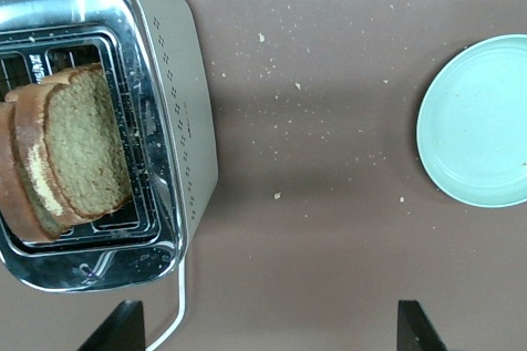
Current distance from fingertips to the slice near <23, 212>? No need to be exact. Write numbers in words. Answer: Two hundred two millimetres.
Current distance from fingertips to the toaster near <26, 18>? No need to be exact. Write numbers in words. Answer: Two hundred fifty-three millimetres.
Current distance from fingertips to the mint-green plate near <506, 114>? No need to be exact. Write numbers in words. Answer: Four hundred twenty-five millimetres.
